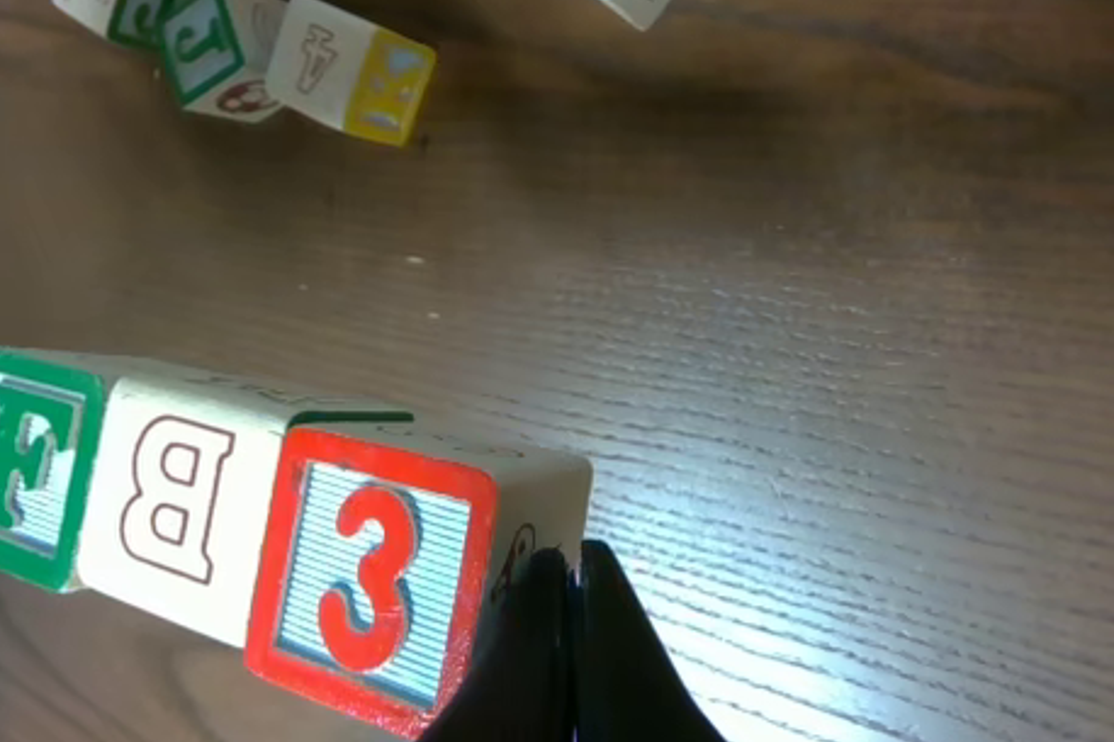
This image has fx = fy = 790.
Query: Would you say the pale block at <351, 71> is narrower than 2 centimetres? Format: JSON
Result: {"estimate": false}
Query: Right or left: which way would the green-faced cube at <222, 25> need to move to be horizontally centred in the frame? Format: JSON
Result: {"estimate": "right"}
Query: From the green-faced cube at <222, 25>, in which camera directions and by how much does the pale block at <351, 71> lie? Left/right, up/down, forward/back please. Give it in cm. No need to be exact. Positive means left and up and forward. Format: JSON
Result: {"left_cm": -4, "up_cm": -2, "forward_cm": -2}
